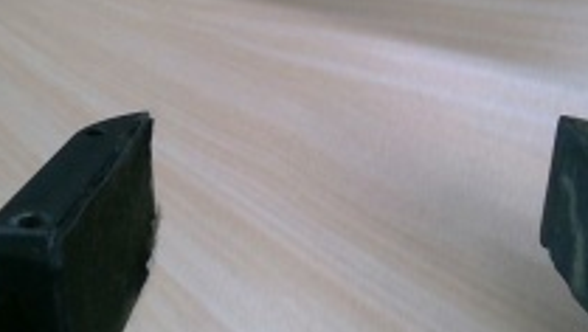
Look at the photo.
Which is farther from the spot the photo was taken from, the point at (x=369, y=46) or the point at (x=74, y=99)? Answer in a sentence. I think the point at (x=74, y=99).
Checking: how far is the point at (x=74, y=99) from the point at (x=60, y=139)? Tell me briefly. Somewhere around 2 cm.
distance camera the point at (x=82, y=173)
Tell me briefly. Maybe 8 cm.
From this vantage point, how far off is the point at (x=414, y=257)? Tell me briefly. About 16 cm.
